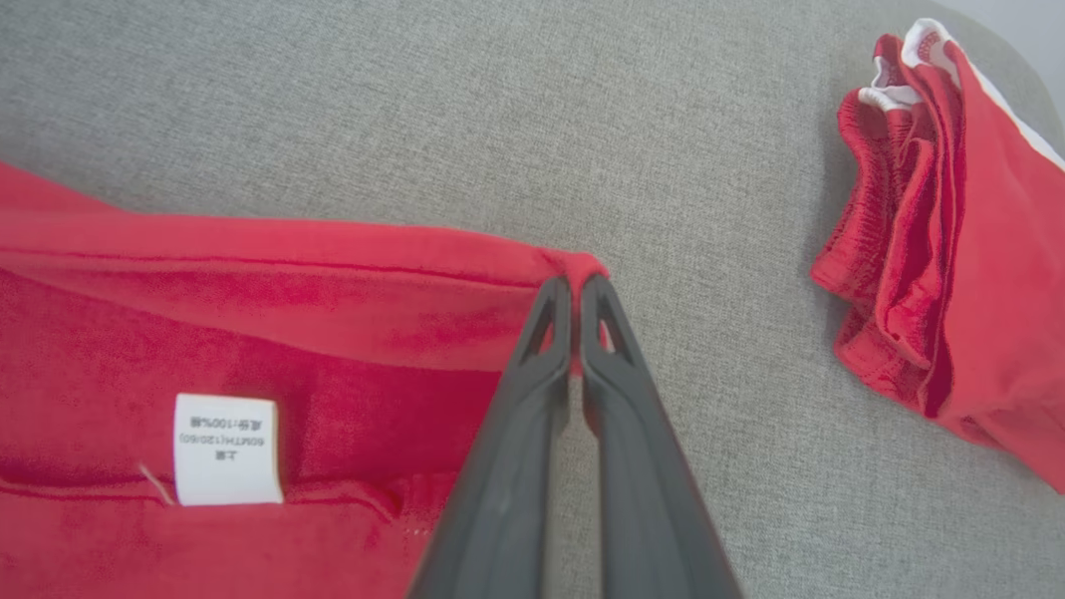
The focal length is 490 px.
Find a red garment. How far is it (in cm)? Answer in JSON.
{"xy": [975, 338], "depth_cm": 16.2}
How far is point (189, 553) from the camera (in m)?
0.127
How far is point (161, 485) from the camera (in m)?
0.132
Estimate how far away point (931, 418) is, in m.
0.162
